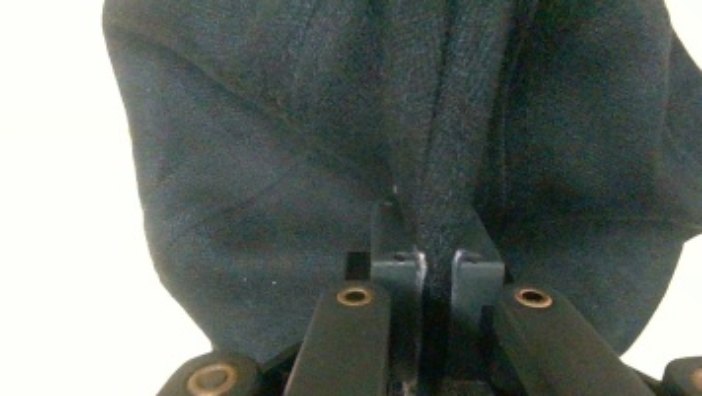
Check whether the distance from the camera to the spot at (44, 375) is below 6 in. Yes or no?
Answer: No.
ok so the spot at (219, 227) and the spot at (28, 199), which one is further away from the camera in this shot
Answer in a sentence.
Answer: Checking the spot at (219, 227) against the spot at (28, 199), the farther from the camera turns out to be the spot at (28, 199).
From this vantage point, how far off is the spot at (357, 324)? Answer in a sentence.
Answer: The distance between the lens and the spot at (357, 324) is 2.7 in.
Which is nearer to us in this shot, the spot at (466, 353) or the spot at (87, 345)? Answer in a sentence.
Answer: Of the spot at (87, 345) and the spot at (466, 353), the one nearer the lens is the spot at (466, 353).
